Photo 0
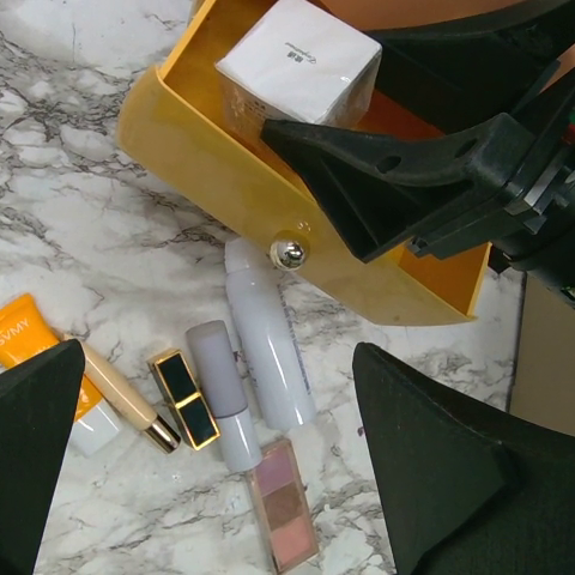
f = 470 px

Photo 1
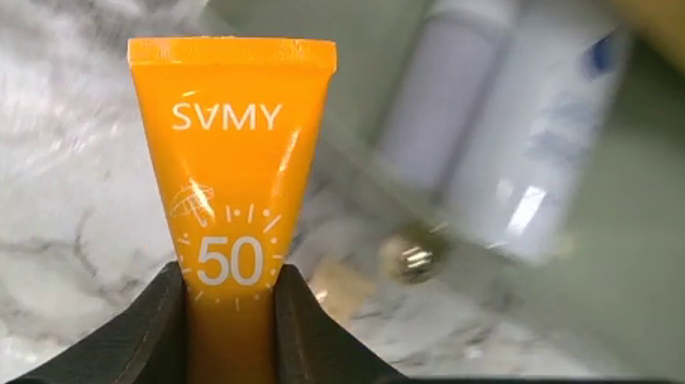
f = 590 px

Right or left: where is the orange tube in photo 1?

left

